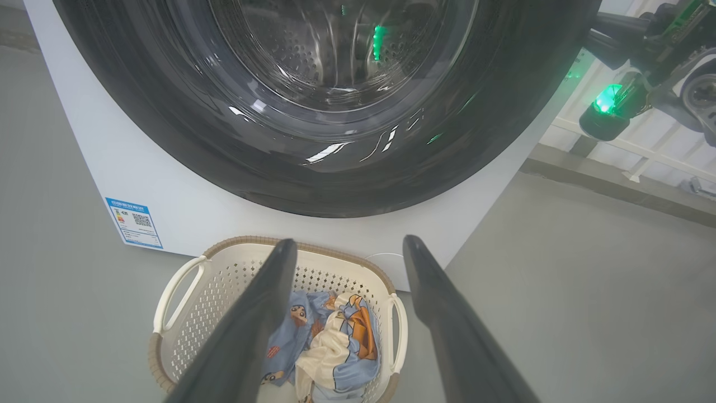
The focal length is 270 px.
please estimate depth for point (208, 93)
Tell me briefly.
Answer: Point (208, 93) sits 30.7 cm from the camera.
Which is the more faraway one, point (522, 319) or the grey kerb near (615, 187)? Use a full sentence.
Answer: Between point (522, 319) and the grey kerb near (615, 187), the greater distance from the camera belongs to the grey kerb near (615, 187).
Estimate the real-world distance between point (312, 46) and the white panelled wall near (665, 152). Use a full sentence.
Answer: A string stretched from point (312, 46) to the white panelled wall near (665, 152) would measure 186.7 cm.
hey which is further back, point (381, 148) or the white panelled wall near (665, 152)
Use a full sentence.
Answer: Depth comparison of point (381, 148) and the white panelled wall near (665, 152): the farther is the white panelled wall near (665, 152).
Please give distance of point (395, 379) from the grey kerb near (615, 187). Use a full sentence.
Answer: The segment joining point (395, 379) and the grey kerb near (615, 187) has a length of 160.4 cm.
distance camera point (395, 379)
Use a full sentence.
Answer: The estimated depth of point (395, 379) from the camera is 33.0 cm.
